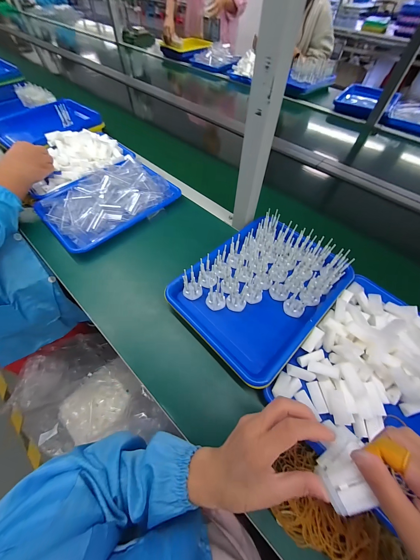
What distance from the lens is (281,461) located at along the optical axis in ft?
1.007

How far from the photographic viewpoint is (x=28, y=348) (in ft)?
2.604

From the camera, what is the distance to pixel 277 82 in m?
0.318

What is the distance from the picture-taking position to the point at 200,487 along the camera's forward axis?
23.5 centimetres

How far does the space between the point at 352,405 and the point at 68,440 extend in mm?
948

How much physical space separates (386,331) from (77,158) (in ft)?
2.902

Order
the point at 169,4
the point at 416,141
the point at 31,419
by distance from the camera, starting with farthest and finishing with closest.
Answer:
the point at 169,4, the point at 416,141, the point at 31,419

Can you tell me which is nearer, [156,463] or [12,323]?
[156,463]

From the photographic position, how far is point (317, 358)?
0.370 metres

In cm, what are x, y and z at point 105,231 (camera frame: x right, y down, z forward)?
(-25.8, -12.1, 52.8)

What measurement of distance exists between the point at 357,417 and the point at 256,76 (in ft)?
1.764

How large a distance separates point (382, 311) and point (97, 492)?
0.512 meters

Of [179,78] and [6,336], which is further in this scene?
[179,78]

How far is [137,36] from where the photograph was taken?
180.1 centimetres

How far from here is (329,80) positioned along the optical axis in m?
1.276

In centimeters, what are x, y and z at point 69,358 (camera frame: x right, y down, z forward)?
(-64.0, 35.7, 97.1)

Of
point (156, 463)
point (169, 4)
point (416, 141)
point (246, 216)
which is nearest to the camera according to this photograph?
point (156, 463)

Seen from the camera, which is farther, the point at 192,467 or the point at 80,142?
the point at 80,142

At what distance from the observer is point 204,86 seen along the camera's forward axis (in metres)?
1.907

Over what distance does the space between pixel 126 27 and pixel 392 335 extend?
2769 millimetres

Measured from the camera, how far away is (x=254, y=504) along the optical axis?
0.676ft

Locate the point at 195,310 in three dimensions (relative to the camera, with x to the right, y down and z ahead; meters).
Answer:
(-0.029, 0.059, 0.416)

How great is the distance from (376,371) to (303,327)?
0.125 metres
